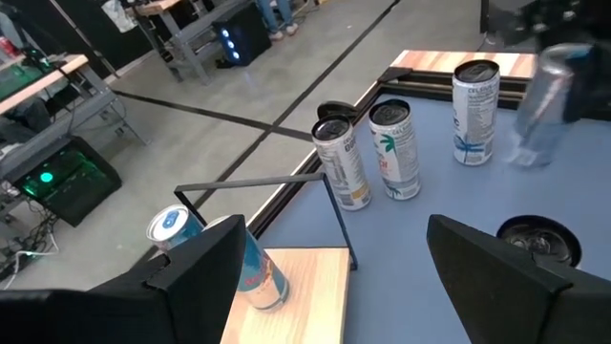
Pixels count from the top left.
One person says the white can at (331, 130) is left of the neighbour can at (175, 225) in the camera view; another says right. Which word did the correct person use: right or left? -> Right.
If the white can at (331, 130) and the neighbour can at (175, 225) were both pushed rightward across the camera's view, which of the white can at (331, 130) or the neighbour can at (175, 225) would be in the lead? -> The white can.
